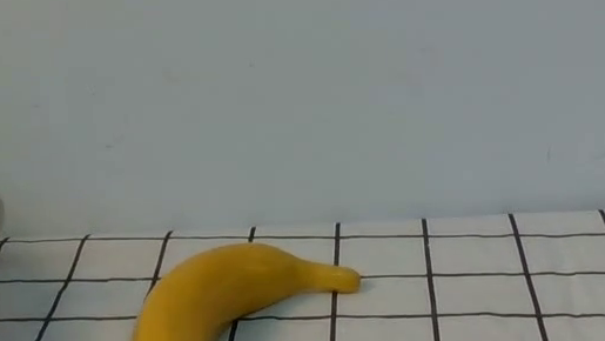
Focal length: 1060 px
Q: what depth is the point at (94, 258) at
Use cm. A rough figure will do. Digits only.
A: 58
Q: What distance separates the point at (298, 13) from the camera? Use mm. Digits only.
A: 564
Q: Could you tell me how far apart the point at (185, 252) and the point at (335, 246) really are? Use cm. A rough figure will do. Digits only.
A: 8
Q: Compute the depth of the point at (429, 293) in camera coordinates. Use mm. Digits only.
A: 531
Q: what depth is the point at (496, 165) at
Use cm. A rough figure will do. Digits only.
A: 60
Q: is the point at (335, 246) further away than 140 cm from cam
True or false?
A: false
